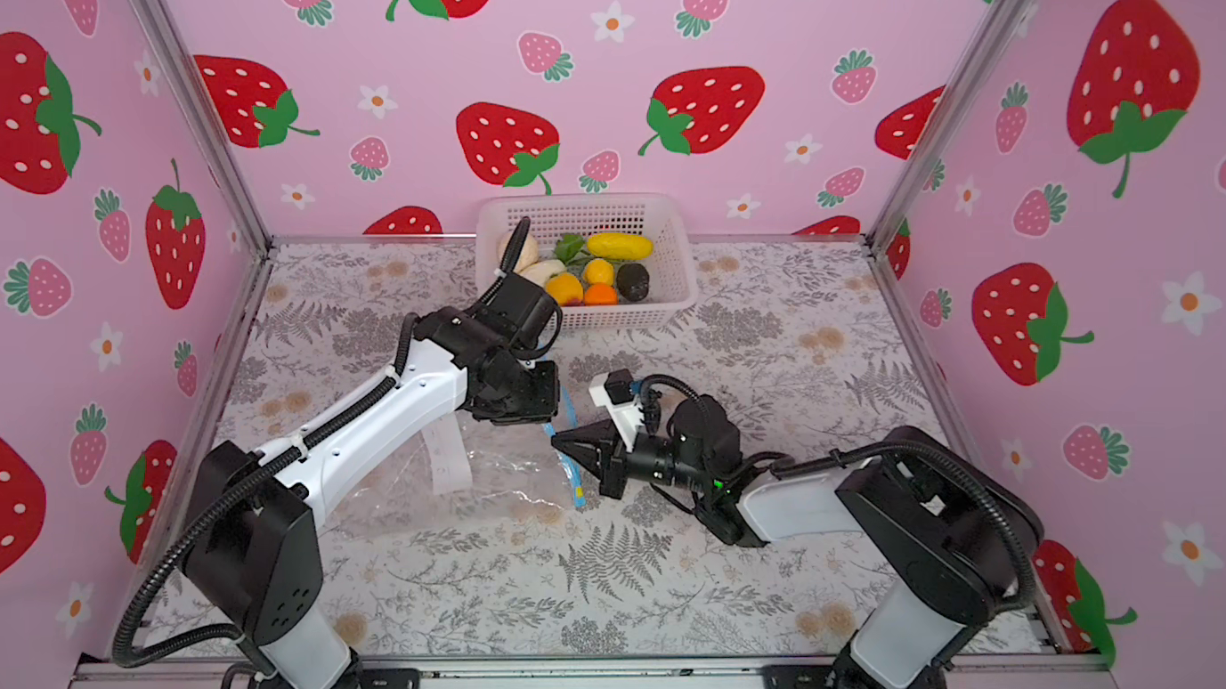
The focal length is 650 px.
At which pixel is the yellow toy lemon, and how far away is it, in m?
(598, 272), 1.133 m
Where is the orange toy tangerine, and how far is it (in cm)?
(598, 293), 111.0 cm
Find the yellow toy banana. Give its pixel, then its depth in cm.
(612, 246), 116.8 cm
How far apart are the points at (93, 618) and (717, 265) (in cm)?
107.7
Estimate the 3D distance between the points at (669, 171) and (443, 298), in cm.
46.1
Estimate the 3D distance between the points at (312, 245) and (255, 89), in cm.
31.1
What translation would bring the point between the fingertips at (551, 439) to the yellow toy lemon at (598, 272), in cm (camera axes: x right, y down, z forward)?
8.9, -22.7, 30.0
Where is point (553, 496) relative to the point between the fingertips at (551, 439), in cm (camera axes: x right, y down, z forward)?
0.2, 7.5, 0.7
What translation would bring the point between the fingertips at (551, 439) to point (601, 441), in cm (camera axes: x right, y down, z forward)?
5.9, -0.8, -5.3
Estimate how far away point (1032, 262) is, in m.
0.887
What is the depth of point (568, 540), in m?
0.882
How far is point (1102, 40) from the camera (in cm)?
78.1
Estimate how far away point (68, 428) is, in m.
0.774
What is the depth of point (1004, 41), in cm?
94.0
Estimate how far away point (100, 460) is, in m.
0.824
